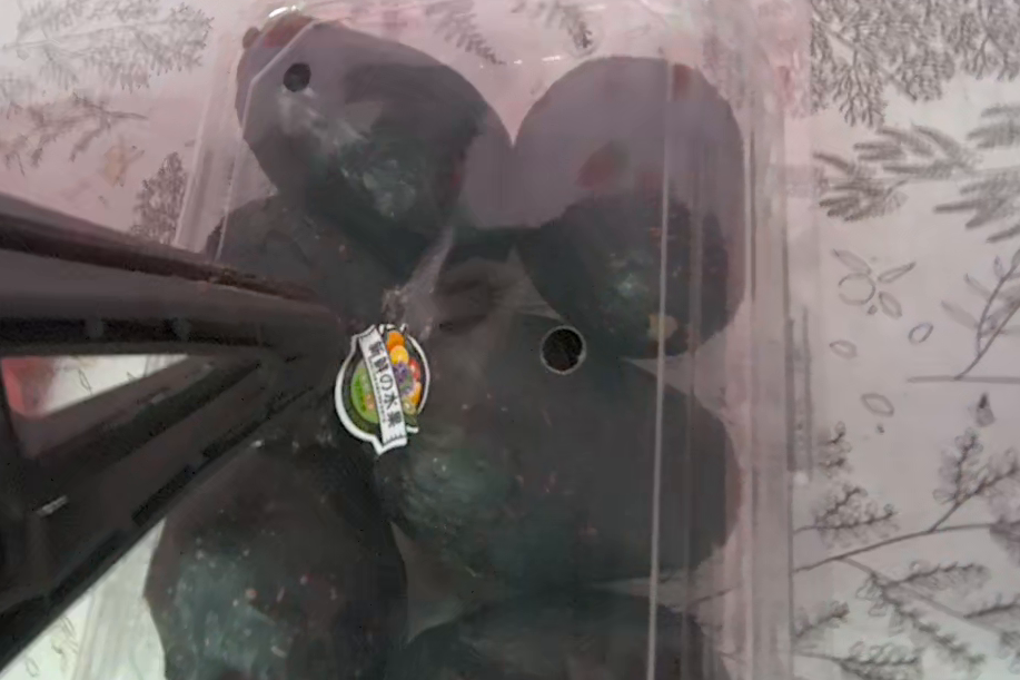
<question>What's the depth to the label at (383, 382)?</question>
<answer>15.0 cm</answer>
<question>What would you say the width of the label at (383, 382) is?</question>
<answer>1.9 cm</answer>
